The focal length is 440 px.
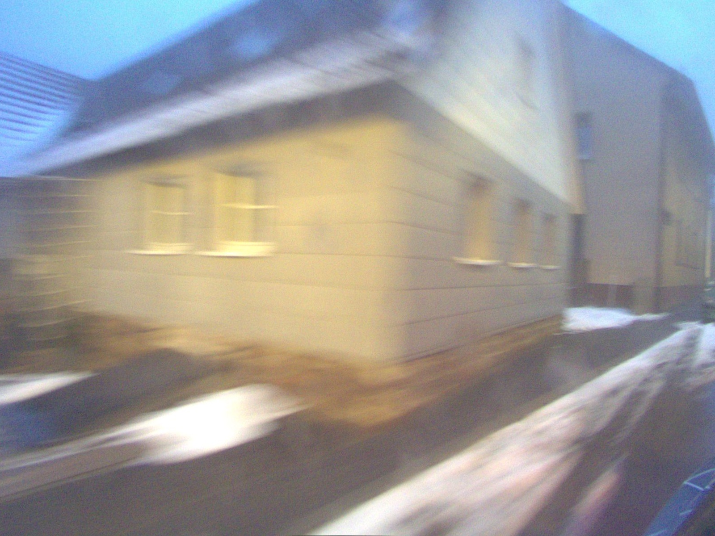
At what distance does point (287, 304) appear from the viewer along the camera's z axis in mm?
4263

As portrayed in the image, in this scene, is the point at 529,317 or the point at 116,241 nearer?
the point at 116,241

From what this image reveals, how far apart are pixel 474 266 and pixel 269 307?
226 cm

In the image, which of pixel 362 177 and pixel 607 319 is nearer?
pixel 362 177

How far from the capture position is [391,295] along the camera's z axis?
3.58m

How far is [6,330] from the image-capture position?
720 cm

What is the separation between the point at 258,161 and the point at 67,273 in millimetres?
4134

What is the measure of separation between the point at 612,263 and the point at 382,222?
41.7 ft

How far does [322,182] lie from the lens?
4.03 meters

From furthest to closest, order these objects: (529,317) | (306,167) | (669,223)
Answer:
(669,223)
(529,317)
(306,167)

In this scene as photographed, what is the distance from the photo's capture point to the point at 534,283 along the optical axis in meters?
7.21

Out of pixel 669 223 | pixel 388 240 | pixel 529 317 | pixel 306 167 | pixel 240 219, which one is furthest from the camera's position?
pixel 669 223

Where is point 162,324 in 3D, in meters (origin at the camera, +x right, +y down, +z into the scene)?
(-2.48, 0.69, 5.58)

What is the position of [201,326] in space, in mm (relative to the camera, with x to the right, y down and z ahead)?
(-1808, 649, 5081)

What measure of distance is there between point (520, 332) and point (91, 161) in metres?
7.07

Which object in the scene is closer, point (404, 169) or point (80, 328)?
point (404, 169)

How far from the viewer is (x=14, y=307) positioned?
7472 mm

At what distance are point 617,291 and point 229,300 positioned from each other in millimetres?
12801

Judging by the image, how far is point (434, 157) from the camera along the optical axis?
4061mm

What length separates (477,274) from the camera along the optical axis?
200 inches

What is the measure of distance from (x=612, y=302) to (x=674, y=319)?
2.03 meters

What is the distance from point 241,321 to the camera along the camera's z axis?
4.64 m

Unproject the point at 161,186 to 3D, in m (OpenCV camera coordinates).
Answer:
(-2.67, -1.06, 5.94)
